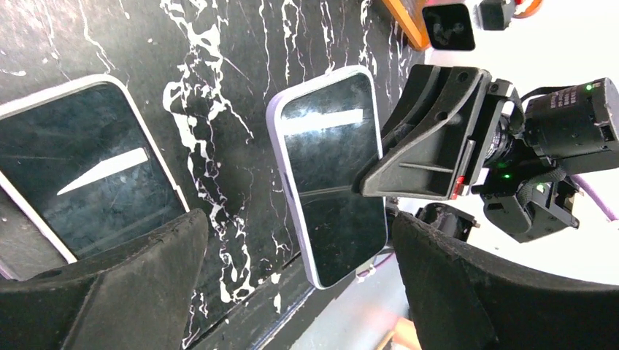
tcp to the phone at (321, 113) along the approach axis, how far about 6 centimetres
pointing line of jaws within 4 centimetres of the phone at (321, 113)
Reply YES or NO. YES
